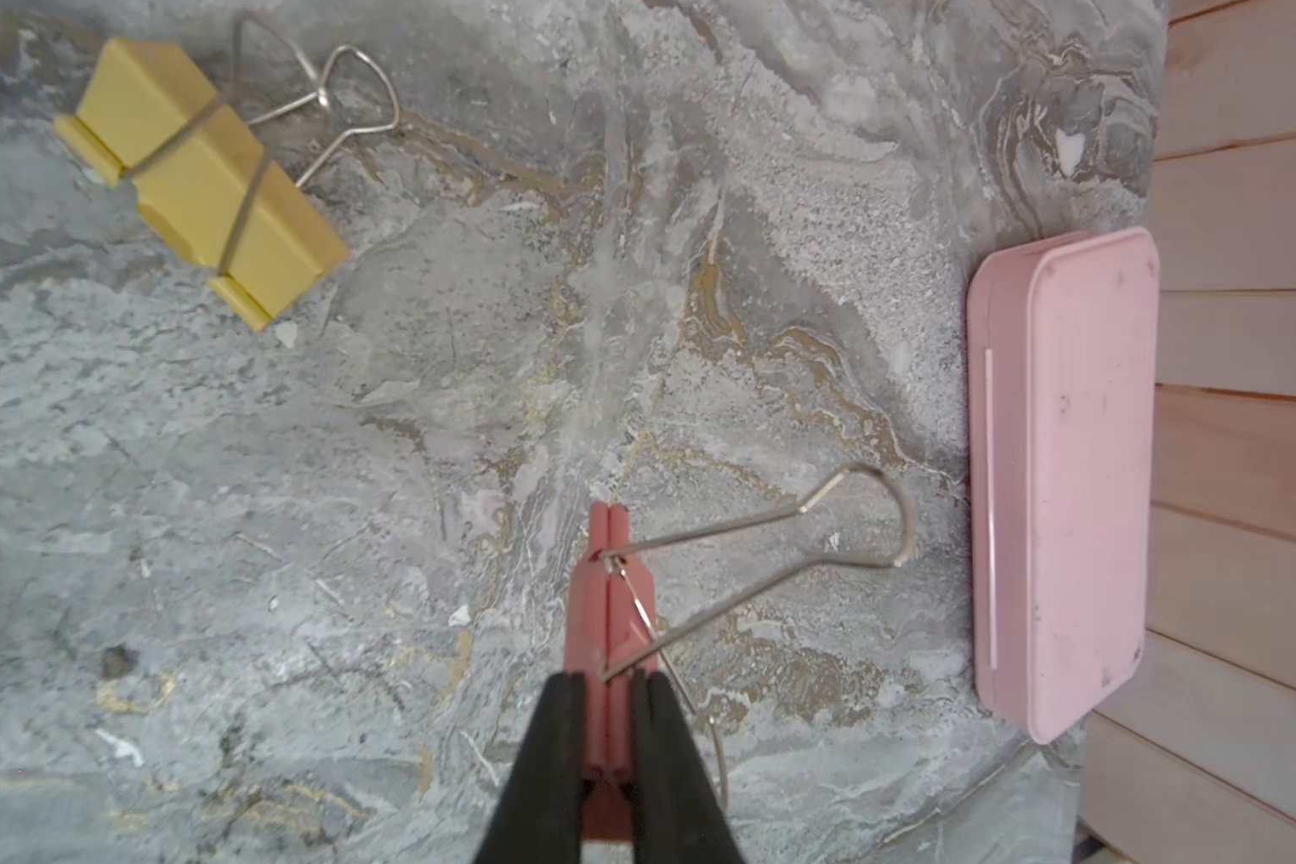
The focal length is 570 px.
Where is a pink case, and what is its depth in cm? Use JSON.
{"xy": [1061, 296], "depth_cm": 21.8}
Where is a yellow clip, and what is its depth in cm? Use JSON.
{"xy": [262, 236], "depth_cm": 12.0}
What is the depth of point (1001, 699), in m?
0.259
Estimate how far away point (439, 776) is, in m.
0.170
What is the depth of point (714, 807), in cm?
6.5
